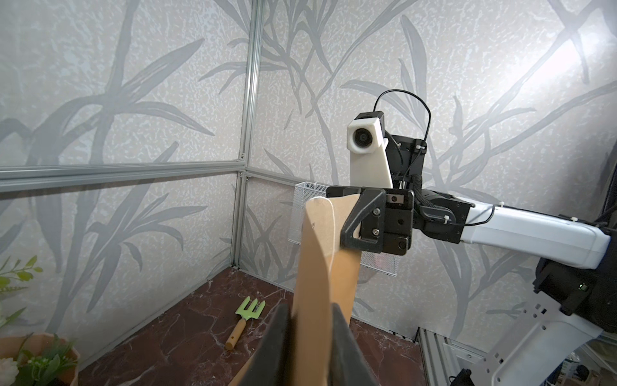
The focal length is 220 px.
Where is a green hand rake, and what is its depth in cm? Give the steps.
Position in the image: (247, 314)
Endpoints: (224, 345), (257, 300)
Apparent span = √((257 − 224)² + (345 − 300)²) = 56 px
Actual span ≈ 16.5 cm
Depth = focal length × actual span ÷ apparent span = 220 × 16.5 ÷ 56 = 64.8 cm
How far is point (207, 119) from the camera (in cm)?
67.1
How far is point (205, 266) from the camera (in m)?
0.795
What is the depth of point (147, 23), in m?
0.468
